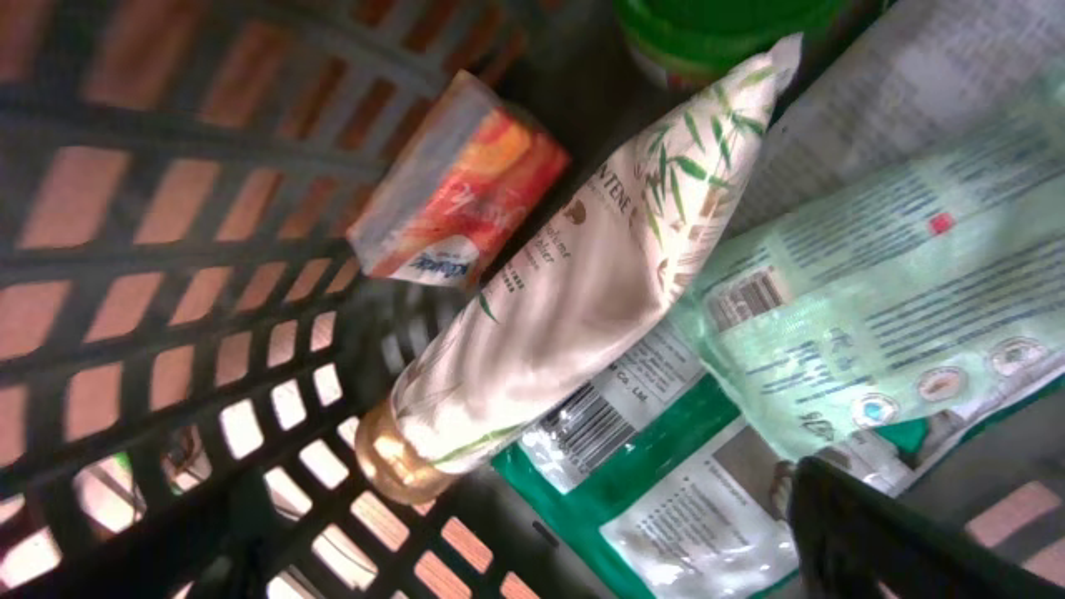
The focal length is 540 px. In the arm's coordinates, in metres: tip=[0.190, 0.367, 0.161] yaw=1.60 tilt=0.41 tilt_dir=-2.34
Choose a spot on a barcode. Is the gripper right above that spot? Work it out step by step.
Barcode: at (586, 426)
Spot straight below the gripper: (606, 365)
Error right in the image ~ -0.014 m
Error up in the image ~ -0.040 m
Image right, in the arm's axes = (cos(yaw), sin(yaw)) = (cos(1.60), sin(1.60)) = (-0.029, 1.000)
Image up, in the arm's axes = (-sin(yaw), cos(yaw)) = (-1.000, -0.029)
Move = error right * image right + error up * image up = -0.014 * (-0.029, 1.000) + (-0.040) * (-1.000, -0.029) = (0.040, -0.013) m
Target = tip + move = (0.190, 0.367) + (0.040, -0.013) = (0.230, 0.354) m
Distance to move = sqrt(0.040**2 + (-0.013)**2) = 0.042 m
Lined up (within 0.02 m)? 0.042 >= 0.02, so no
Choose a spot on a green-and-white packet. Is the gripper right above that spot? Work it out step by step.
Green-and-white packet: at (871, 313)
Spot straight below the gripper: (606, 365)
Error right in the image ~ 0.077 m
Error up in the image ~ 0.020 m
Image right, in the arm's axes = (cos(yaw), sin(yaw)) = (cos(1.60), sin(1.60)) = (-0.029, 1.000)
Image up, in the arm's axes = (-sin(yaw), cos(yaw)) = (-1.000, -0.029)
Move = error right * image right + error up * image up = 0.077 * (-0.029, 1.000) + 0.020 * (-1.000, -0.029) = (-0.022, 0.076) m
Target = tip + move = (0.190, 0.367) + (-0.022, 0.076) = (0.168, 0.443) m
Distance to move = sqrt((-0.022)**2 + 0.076**2) = 0.079 m
Lined up (within 0.02 m)? 0.079 >= 0.02, so no
